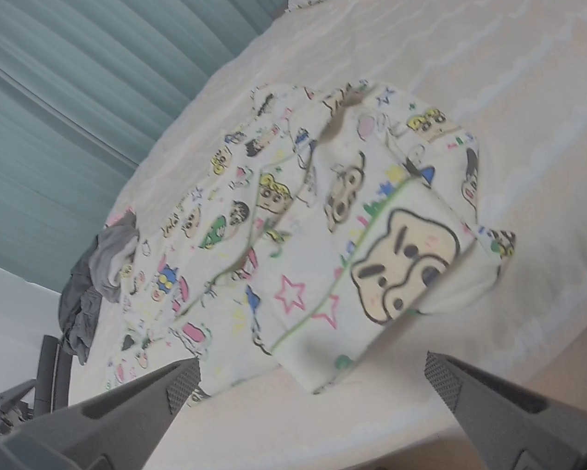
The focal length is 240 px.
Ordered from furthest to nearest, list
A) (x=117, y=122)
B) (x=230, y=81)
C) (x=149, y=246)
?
(x=117, y=122) → (x=230, y=81) → (x=149, y=246)

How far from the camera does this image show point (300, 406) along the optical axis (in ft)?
0.475

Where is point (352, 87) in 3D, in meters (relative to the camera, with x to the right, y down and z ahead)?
(0.062, -0.158, 0.230)

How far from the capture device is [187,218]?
0.383 meters

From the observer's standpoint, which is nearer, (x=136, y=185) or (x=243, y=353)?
(x=243, y=353)

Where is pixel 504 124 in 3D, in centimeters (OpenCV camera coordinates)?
(16.0, -8.6, 13.5)

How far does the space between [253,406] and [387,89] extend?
1.055 feet

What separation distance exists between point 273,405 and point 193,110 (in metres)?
1.124

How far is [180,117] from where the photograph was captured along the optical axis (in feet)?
3.635

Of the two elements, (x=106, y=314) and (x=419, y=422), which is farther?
(x=106, y=314)

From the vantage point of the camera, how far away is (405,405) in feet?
0.371

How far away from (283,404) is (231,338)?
0.070m

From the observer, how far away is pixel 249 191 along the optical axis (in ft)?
0.944

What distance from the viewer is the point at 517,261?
4.12 inches

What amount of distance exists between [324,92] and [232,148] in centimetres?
16.6

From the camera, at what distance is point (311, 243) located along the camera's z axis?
15.8 centimetres

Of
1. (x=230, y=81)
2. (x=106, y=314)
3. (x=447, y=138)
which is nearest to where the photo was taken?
(x=447, y=138)

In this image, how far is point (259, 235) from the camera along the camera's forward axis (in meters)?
0.233

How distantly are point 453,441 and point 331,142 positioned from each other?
0.866 feet

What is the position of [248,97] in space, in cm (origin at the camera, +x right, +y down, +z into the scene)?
(-10.3, -30.8, 49.5)

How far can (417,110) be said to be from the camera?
0.604 ft

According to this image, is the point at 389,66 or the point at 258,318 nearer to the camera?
the point at 258,318

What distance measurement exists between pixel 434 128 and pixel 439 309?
0.140 metres
